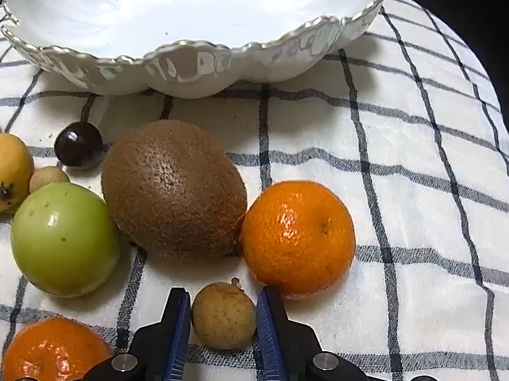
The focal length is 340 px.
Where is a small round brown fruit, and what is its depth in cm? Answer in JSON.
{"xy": [224, 315], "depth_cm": 11.6}
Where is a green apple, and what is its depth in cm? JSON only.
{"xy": [65, 236], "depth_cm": 11.7}
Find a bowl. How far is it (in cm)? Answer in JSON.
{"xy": [188, 9], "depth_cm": 26.0}
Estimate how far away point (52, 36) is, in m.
0.212
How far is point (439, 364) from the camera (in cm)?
12.3
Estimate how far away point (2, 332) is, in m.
0.132
